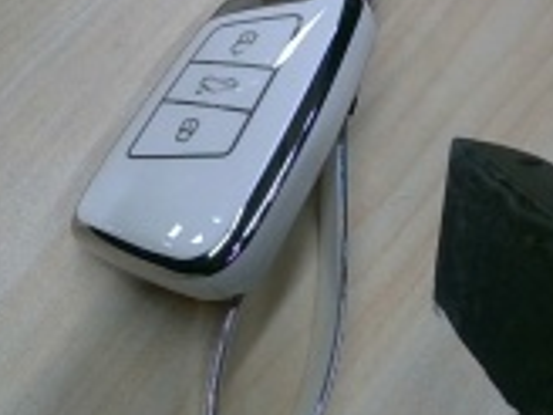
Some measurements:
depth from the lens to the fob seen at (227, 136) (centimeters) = 13.4
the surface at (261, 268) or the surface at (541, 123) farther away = surface at (541, 123)
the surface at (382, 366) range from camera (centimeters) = 15.2
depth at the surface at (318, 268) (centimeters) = 15.5
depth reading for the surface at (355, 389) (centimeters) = 15.0
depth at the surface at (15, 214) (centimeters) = 14.7
